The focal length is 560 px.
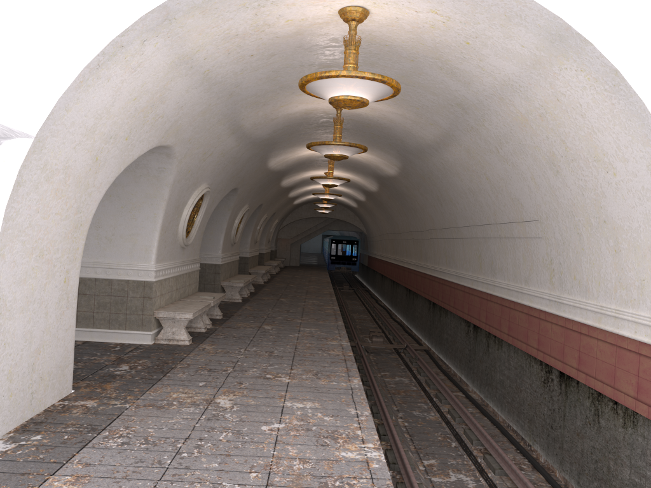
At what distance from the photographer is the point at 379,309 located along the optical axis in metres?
23.5

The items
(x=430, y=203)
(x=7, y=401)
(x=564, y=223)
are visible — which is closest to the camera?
(x=7, y=401)

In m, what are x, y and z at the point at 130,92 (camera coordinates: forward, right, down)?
(5.25, -1.82, -1.41)

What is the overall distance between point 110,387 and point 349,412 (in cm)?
265

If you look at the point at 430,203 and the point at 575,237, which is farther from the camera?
the point at 430,203

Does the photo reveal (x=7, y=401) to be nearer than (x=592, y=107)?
Yes

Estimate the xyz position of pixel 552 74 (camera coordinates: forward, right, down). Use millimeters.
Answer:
(5167, 2077, -1553)

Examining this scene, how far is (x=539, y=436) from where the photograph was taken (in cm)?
777

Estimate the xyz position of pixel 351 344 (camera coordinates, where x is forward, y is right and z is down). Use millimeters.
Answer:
(14776, 691, 2624)

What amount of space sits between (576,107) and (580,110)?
0.05 m

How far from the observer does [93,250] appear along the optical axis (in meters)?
8.67

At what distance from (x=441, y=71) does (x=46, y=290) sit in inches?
191

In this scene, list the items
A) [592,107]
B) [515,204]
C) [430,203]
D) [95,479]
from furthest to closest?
1. [430,203]
2. [515,204]
3. [592,107]
4. [95,479]

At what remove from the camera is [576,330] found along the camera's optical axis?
6628 mm

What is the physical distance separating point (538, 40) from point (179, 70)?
3.38m

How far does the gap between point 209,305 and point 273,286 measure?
31.9ft

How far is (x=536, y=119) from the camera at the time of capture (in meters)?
6.09

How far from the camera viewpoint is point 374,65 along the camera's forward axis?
7141 mm

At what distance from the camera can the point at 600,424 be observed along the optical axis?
6.17 m

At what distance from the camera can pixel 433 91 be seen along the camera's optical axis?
7.40 metres

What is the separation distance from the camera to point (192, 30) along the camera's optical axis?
502cm

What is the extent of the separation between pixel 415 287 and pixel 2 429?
13.9 metres

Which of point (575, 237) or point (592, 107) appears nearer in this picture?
point (592, 107)
